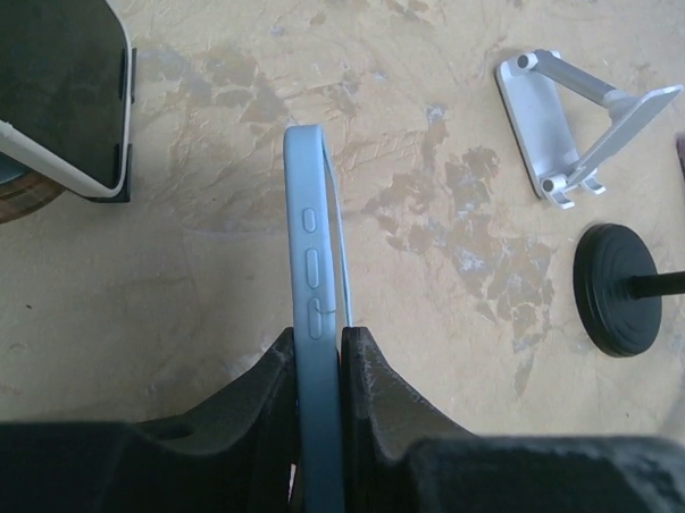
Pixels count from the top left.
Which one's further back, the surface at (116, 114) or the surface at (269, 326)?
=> I think the surface at (269, 326).
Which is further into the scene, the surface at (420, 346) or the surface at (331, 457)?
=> It would be the surface at (420, 346).
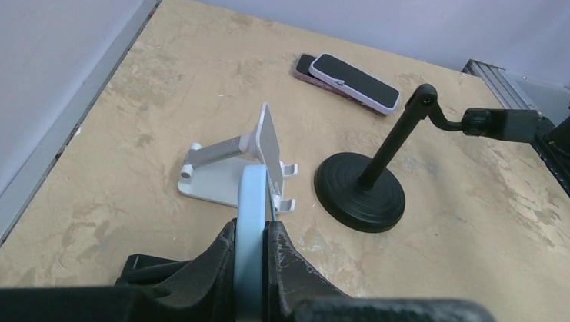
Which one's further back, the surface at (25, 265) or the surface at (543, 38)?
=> I think the surface at (543, 38).
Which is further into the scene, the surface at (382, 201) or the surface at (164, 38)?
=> It would be the surface at (164, 38).
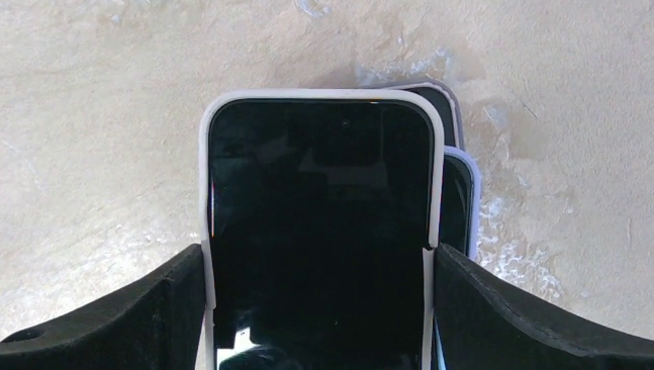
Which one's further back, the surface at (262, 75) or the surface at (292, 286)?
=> I think the surface at (262, 75).
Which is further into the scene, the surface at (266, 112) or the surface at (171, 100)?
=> It would be the surface at (171, 100).
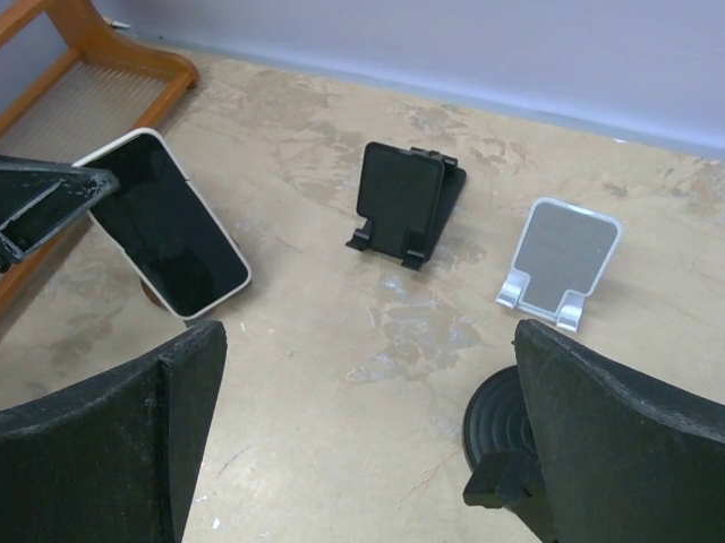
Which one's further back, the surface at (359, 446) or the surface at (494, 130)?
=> I think the surface at (494, 130).
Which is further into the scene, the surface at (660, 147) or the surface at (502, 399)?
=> It would be the surface at (660, 147).
